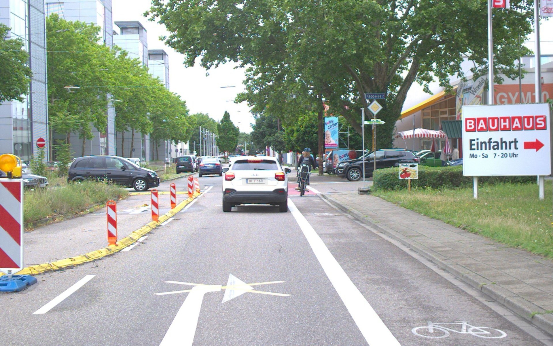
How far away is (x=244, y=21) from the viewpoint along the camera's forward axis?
51645 mm

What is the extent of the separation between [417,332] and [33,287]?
489 centimetres

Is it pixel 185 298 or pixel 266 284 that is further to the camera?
pixel 266 284

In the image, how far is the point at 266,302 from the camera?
10301 mm

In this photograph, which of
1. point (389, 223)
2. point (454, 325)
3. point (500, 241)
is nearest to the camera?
point (454, 325)

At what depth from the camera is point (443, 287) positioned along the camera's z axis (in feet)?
37.8

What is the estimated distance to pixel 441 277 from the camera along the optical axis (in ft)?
40.8

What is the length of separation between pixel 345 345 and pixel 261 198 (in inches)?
705

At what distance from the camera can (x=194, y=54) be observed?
55.4 m

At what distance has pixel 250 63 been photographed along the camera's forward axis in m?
59.4

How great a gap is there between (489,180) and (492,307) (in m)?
25.0

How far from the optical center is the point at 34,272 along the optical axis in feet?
41.0

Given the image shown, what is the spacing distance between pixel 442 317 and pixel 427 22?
42.1 metres

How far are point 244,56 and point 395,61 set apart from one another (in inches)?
334

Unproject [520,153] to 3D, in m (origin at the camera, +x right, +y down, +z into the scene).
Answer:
(6.86, -0.43, 27.61)

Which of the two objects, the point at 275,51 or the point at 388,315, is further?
the point at 275,51

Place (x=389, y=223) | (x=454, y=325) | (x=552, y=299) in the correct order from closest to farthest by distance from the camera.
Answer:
(x=454, y=325)
(x=552, y=299)
(x=389, y=223)

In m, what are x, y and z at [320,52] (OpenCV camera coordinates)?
(2.34, -5.88, 49.99)

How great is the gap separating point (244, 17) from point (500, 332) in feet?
144

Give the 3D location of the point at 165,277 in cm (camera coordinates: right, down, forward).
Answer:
(-136, 133, 1223)

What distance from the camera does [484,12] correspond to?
52.9m

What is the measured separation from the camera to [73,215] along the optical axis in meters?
25.4

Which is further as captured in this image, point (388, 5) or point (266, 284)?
point (388, 5)
